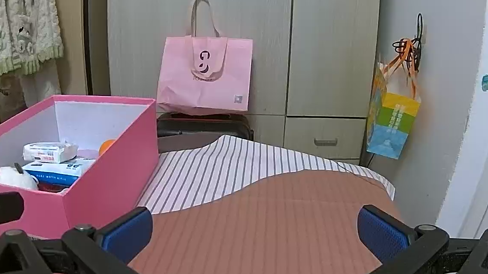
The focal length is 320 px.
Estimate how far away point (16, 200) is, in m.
0.16
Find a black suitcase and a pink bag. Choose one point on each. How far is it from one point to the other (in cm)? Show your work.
Black suitcase: pixel (172, 123), depth ~ 106.1 cm
Pink bag: pixel (205, 73), depth ~ 105.0 cm
Offset across the image ~ 20.3 cm
Depth offset = 106.1 - 105.0 = 1.1 cm
Distance = sqrt(offset across the image**2 + depth offset**2) = sqrt(20.3**2 + 1.1**2) = 20.3 cm
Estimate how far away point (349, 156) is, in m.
1.33
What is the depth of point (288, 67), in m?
1.18
